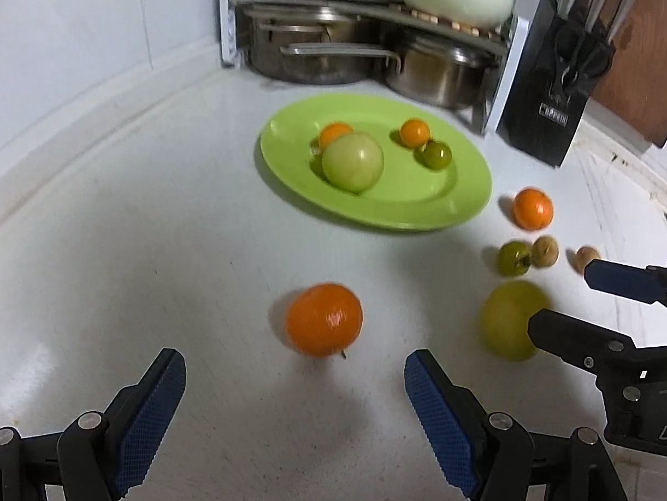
Imagine looking back at the camera from the far side of the scene. Would the orange near (x=324, y=321) be on your right or left compared to the black knife block near (x=543, y=113)?
Answer: right
Starting above the orange near (x=324, y=321), does the gripper need to move left in the image to reach the black knife block near (x=543, y=113)?
Answer: no
If the items were listed from top to bottom as they appear in the image, would the orange near (x=324, y=321) come after the black knife block near (x=543, y=113)?
Answer: yes
